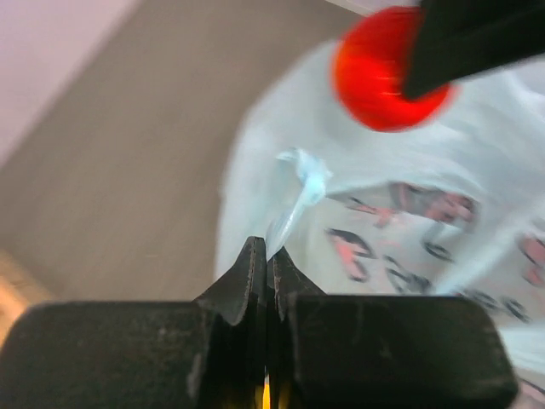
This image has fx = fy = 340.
Would you say the surface at (88,158) sits under 600 mm away from the camera? (yes/no)

Yes.

distance from the surface at (441,254) to the surface at (364,242) (mm)? Number only.

71

the surface at (404,284) or the surface at (158,265) nearer to camera

surface at (404,284)

For this photo, is the surface at (72,280) or the surface at (364,242) closer to the camera?

surface at (364,242)

Distance of the surface at (441,254) from camera < 100 mm? (yes/no)

No.

how far between the surface at (88,158) and the surface at (387,237)
Give it in mm. Number only.

387

Give the depth of the surface at (387,237) relative to the camera. Give it in mm. Number only.

311

Give the 3D distance separating the surface at (158,265) and the surface at (72,280). Give it in mm. Number only.

109

